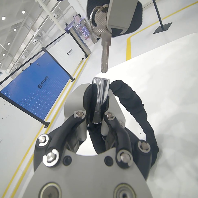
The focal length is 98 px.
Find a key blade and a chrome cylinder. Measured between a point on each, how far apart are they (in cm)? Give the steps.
Key blade: at (104, 54), depth ≈ 9.8 cm
Chrome cylinder: at (100, 97), depth ≈ 10.7 cm
Difference across the image ≈ 4.4 cm
Depth difference = 10.7 - 9.8 = 0.9 cm
Distance = sqrt(difference across the image^2 + depth difference^2) = sqrt(4.4^2 + 0.9^2) = 4.5 cm
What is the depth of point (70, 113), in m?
0.098
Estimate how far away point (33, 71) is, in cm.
214.0
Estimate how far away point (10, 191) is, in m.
1.328
